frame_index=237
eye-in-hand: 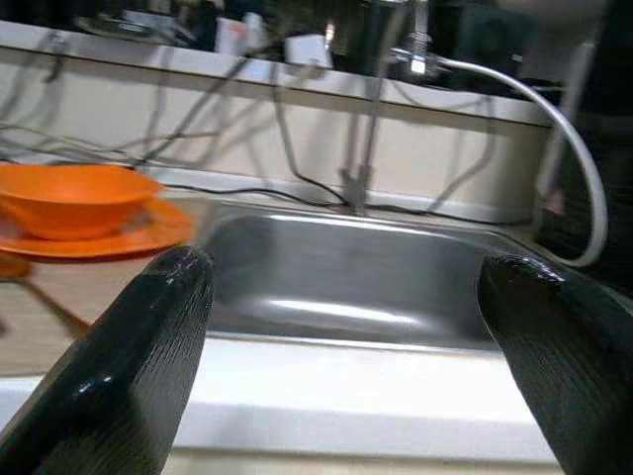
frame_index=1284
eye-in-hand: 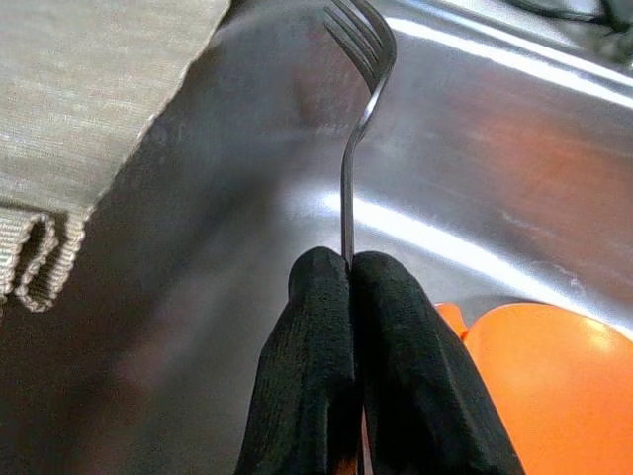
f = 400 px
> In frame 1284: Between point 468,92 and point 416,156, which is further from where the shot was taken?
Point 416,156 is further.
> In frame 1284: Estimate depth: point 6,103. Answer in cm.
Estimated at 13.0 cm.
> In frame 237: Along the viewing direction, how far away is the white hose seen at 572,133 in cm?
It's about 47.2 cm away.
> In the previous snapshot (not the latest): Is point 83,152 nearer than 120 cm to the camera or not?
Yes.
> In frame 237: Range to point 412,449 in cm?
Roughly 23.9 cm.
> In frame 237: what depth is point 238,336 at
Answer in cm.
Looks like 28.9 cm.
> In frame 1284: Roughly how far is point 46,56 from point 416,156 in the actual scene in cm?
Roughly 24.0 cm in a straight line.
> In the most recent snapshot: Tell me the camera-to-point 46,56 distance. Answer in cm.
Maybe 15.0 cm.
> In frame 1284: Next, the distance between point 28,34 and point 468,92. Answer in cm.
My estimate is 24.1 cm.
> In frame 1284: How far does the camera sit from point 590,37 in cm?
It's roughly 26.4 cm from the lens.
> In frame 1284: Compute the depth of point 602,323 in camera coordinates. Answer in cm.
The camera is 32.9 cm from point 602,323.
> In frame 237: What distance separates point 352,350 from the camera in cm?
It's roughly 29.5 cm from the lens.
